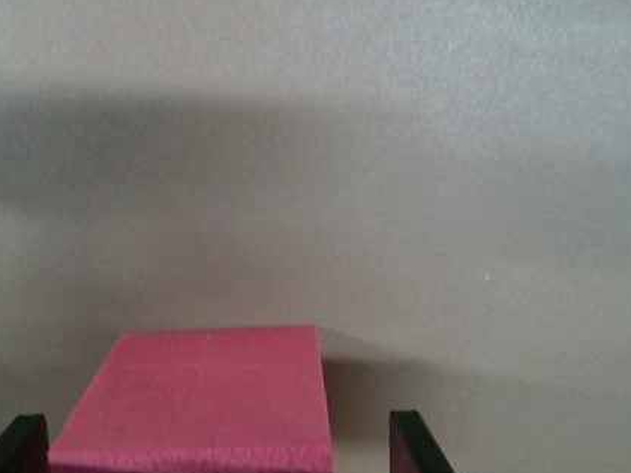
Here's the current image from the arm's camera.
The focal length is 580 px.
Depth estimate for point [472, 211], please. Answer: 16.8 cm.
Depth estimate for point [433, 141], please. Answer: 16.2 cm.
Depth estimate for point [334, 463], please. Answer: 18.9 cm.
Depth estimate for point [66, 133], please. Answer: 15.7 cm.
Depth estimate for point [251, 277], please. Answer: 17.0 cm.
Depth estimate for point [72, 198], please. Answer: 16.2 cm.
